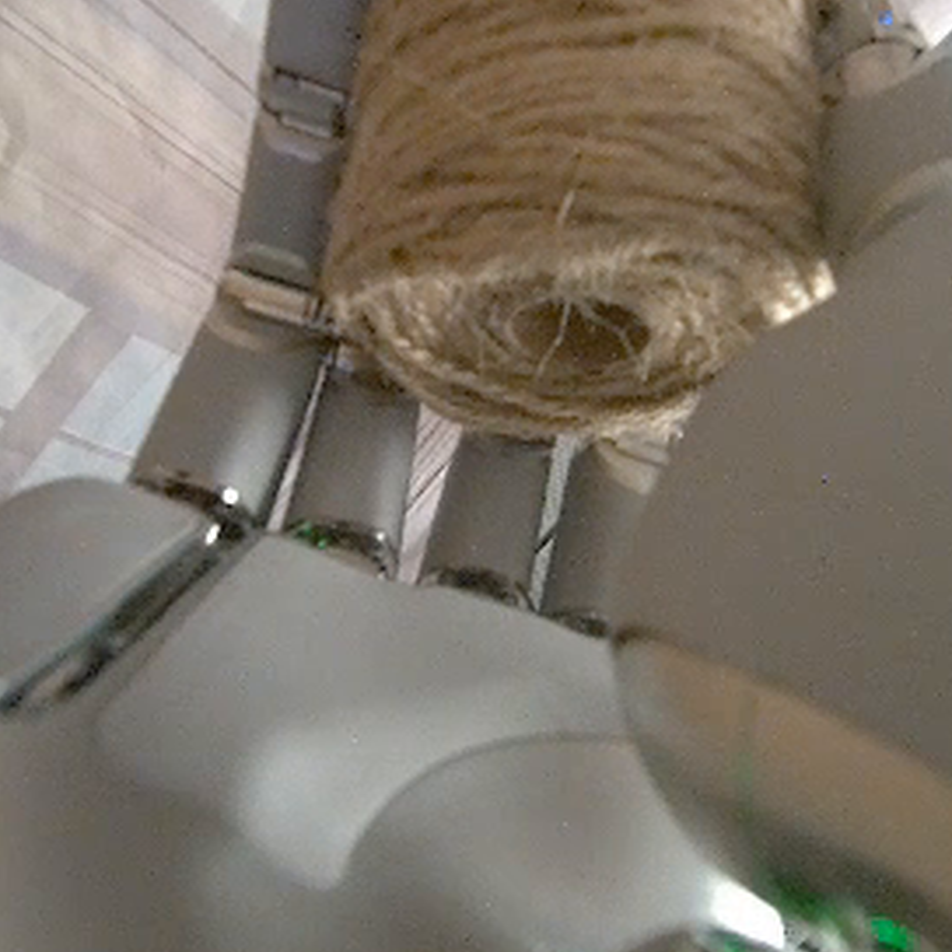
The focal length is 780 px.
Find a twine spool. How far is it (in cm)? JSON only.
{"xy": [572, 250], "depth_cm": 8.3}
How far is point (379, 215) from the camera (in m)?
0.09
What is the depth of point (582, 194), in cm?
8.3
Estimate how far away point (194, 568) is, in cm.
7.7
